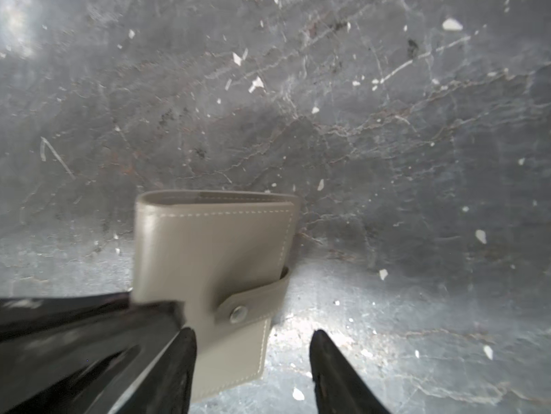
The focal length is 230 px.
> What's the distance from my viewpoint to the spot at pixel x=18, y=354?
5.9cm
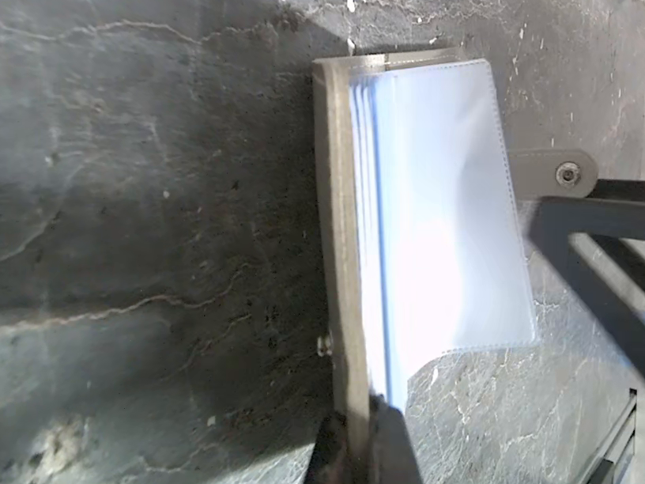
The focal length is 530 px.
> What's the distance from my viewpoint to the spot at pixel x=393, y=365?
11.5cm
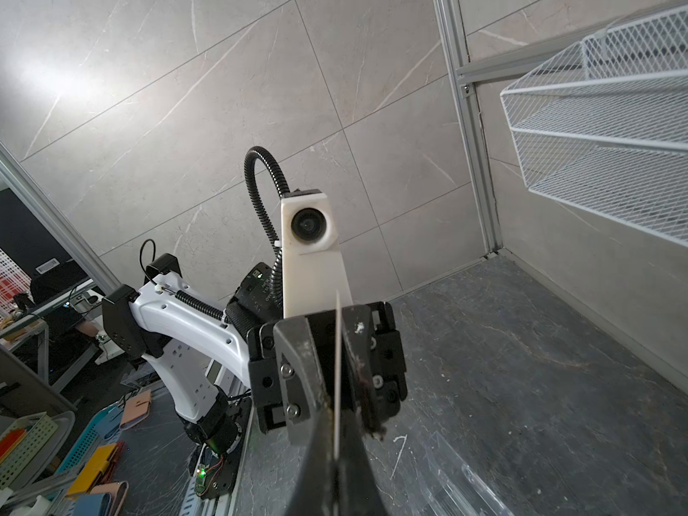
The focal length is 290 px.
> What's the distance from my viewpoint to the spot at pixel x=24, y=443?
120.9cm
